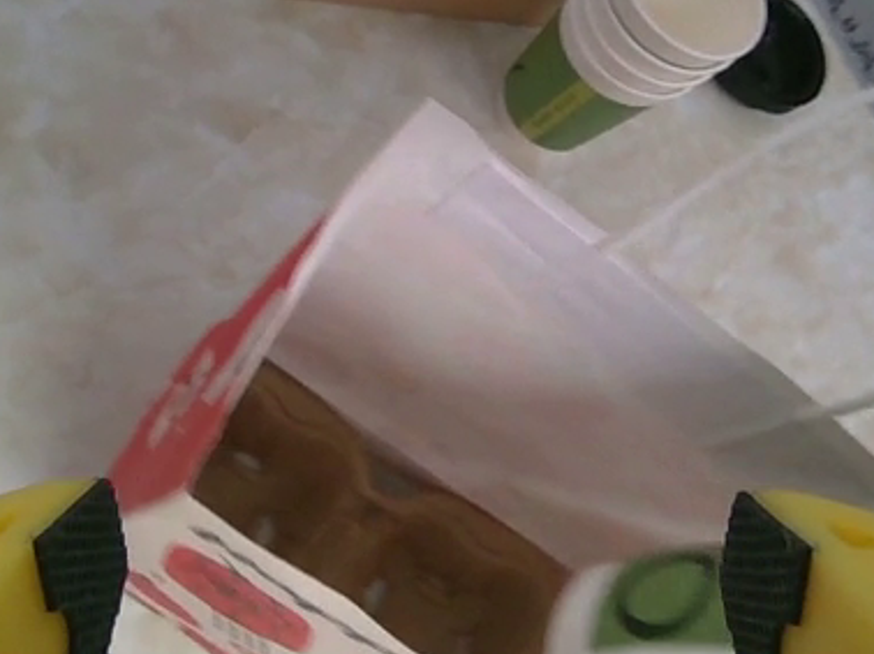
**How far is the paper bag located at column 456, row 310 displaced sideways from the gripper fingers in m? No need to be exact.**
0.01 to the right

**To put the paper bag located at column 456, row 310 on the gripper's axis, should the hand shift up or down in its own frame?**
down

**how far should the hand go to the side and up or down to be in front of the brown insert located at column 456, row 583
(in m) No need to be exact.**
0.02 to the right, 0.28 down

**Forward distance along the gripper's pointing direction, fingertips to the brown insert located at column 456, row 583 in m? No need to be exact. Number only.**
0.24

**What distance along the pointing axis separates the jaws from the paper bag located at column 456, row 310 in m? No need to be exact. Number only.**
0.19

